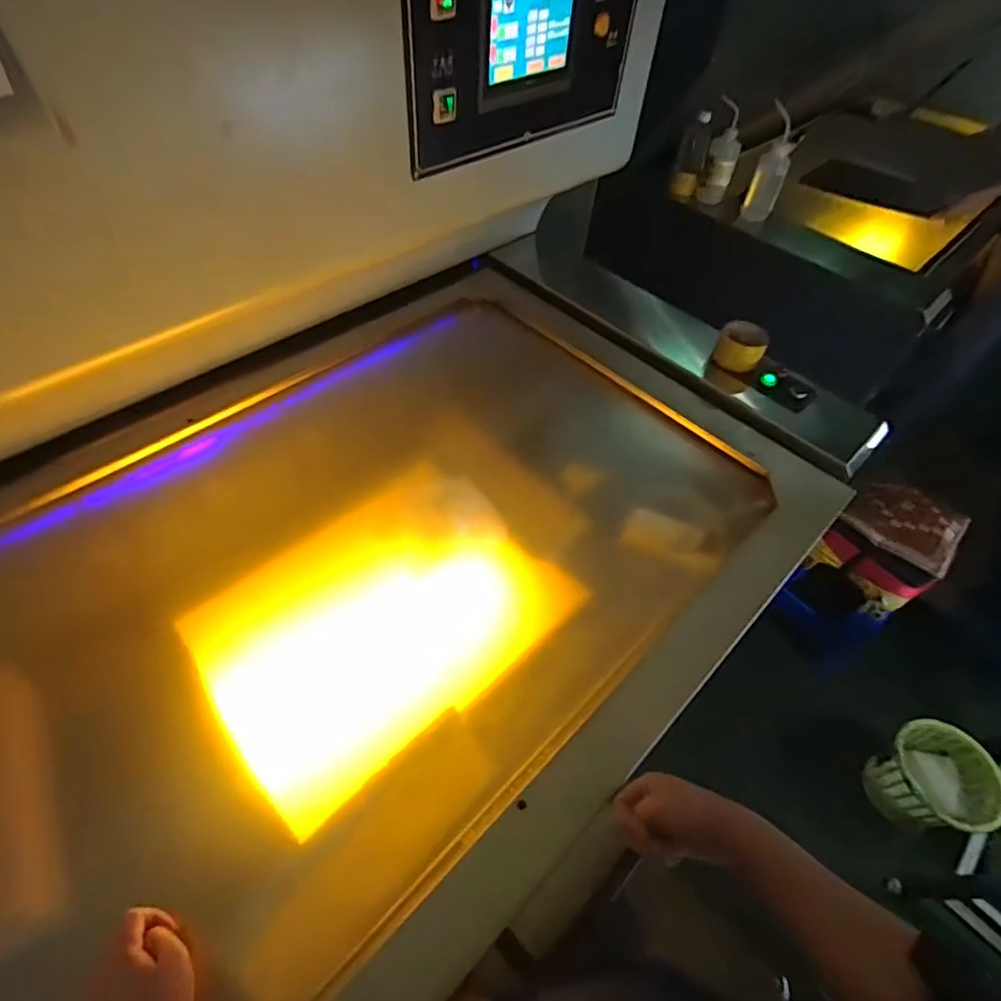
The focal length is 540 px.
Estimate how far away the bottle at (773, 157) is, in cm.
138.0
